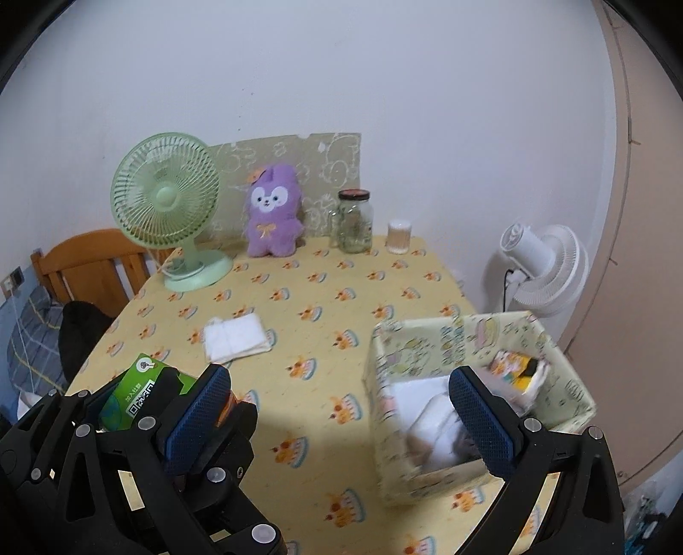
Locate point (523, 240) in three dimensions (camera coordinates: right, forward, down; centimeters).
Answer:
(46.9, 54.4, -13.2)

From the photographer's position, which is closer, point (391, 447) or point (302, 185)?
point (391, 447)

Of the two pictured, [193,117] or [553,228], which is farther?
[553,228]

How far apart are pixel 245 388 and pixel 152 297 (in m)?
0.359

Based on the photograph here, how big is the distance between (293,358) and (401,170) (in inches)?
21.20

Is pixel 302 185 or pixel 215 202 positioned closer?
pixel 215 202

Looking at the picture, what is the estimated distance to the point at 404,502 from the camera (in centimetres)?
16.0

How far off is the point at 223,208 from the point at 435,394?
666 millimetres

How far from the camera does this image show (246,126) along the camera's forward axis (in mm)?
534

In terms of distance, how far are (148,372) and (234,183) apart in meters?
0.630

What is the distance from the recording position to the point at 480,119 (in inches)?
20.88

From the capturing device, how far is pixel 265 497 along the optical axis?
0.613 ft

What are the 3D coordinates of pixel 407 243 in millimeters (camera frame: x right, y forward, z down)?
(162, 609, -118)

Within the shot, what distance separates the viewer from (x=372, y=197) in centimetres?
65.9

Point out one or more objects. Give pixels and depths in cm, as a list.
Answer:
- folded white towel [237, 337]: 34.7 cm
- fabric storage box [478, 342]: 26.2 cm

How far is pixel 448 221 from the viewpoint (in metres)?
0.700

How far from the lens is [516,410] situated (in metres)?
0.179

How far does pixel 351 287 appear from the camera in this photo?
1.615 ft
